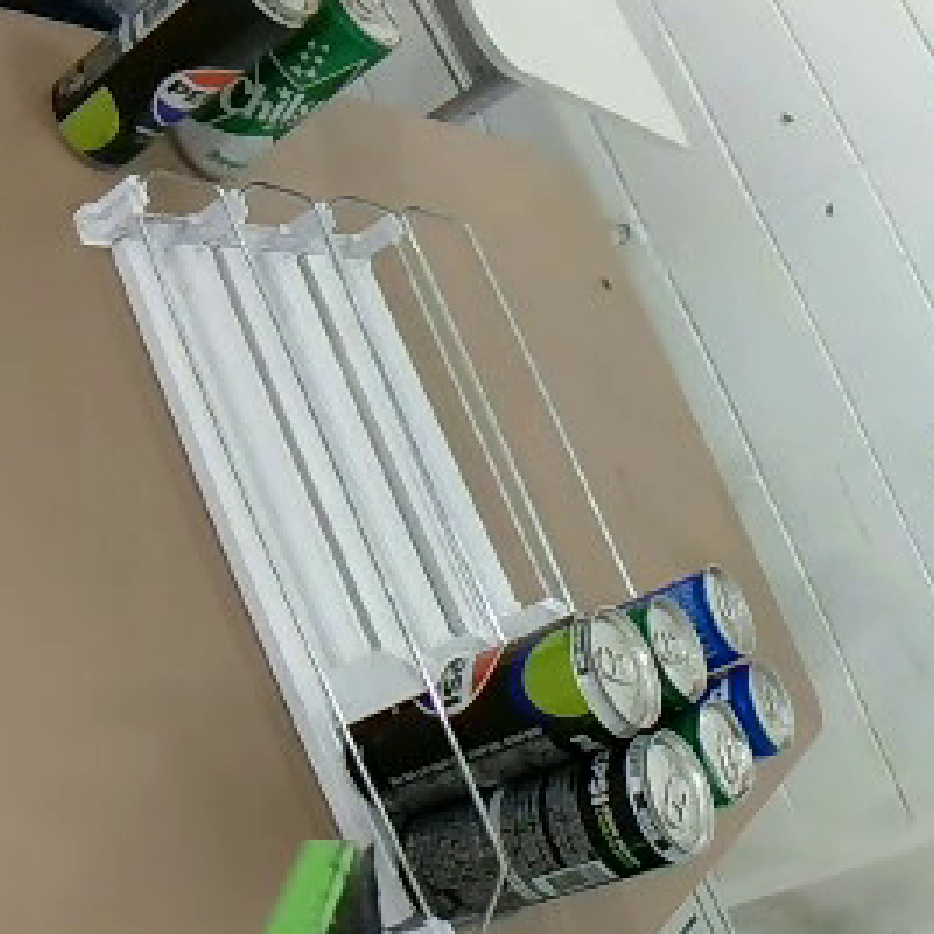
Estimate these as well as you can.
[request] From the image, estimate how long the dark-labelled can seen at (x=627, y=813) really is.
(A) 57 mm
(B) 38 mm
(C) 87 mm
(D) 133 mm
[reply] D
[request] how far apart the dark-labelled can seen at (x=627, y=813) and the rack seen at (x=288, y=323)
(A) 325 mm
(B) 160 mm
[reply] A
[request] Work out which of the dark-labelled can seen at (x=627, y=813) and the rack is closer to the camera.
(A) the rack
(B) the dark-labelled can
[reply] B
